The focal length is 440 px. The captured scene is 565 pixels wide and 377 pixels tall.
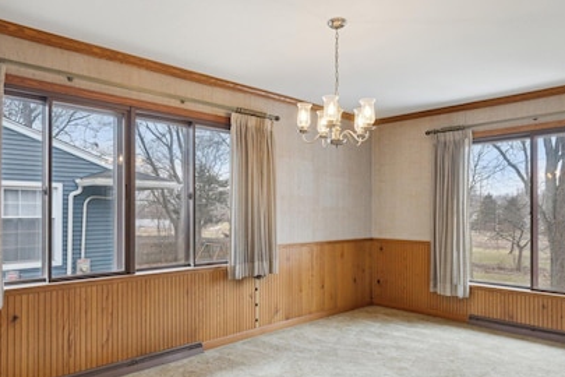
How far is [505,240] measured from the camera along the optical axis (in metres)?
5.38

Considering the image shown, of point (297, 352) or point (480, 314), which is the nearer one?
point (297, 352)

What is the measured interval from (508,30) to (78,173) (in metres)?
3.57

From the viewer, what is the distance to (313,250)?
5.68 metres

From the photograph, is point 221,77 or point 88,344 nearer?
point 88,344

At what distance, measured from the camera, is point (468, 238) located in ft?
17.9

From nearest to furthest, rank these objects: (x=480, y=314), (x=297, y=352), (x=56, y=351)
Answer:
1. (x=56, y=351)
2. (x=297, y=352)
3. (x=480, y=314)

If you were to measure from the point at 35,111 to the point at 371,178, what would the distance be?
459 centimetres

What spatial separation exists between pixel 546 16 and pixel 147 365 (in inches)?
162

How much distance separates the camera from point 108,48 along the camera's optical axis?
3676mm

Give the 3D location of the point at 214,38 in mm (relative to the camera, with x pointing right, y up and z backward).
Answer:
(-540, 1172, -3471)

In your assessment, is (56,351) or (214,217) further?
(214,217)

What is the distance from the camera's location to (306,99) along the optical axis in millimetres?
5427

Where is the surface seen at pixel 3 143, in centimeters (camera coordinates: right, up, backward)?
(-210, 34, -327)

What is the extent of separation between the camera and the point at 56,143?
3544mm

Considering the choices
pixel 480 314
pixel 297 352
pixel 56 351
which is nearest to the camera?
pixel 56 351

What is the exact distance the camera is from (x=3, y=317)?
3091mm

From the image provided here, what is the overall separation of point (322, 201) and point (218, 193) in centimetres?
170

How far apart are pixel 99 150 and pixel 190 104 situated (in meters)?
1.00

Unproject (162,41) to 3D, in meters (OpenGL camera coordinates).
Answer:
(-0.96, 1.17, -3.53)

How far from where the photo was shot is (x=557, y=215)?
16.4ft

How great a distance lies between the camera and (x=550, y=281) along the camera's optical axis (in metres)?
5.00

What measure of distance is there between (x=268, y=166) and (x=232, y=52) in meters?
1.46
